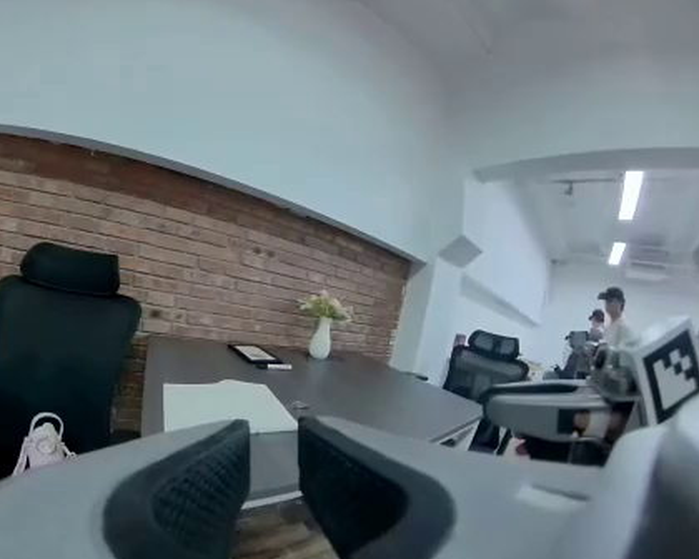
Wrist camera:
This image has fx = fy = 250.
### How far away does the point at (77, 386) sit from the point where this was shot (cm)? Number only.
39.9

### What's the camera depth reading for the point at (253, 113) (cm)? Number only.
88.4

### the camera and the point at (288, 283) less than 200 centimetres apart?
yes

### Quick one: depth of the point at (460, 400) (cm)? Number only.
101.6

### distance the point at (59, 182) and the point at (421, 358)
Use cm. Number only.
214.9

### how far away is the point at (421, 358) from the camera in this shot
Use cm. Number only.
170.1

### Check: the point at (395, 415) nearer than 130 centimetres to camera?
yes

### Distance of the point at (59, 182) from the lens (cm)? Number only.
49.7

